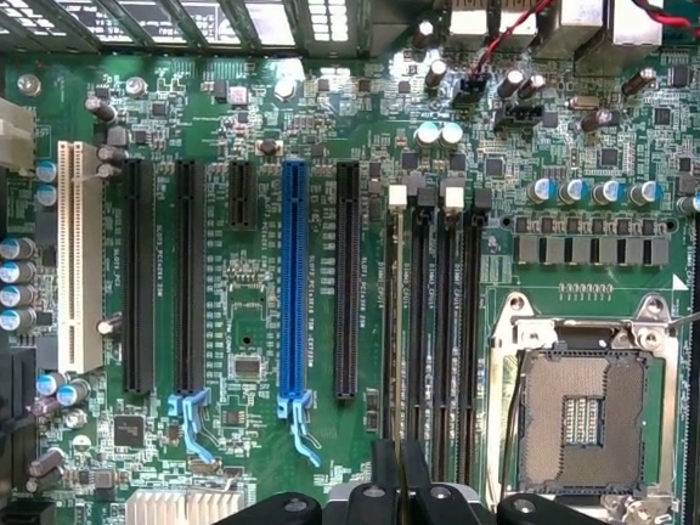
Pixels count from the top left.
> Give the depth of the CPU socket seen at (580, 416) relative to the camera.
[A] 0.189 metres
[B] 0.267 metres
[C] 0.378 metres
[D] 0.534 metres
[A]
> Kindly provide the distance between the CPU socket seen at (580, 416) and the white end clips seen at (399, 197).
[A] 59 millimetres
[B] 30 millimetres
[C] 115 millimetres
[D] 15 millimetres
[C]
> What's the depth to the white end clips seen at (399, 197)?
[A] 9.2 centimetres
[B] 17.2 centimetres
[B]
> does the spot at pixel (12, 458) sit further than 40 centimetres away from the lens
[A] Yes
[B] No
[B]
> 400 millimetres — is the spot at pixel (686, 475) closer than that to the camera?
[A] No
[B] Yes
[B]
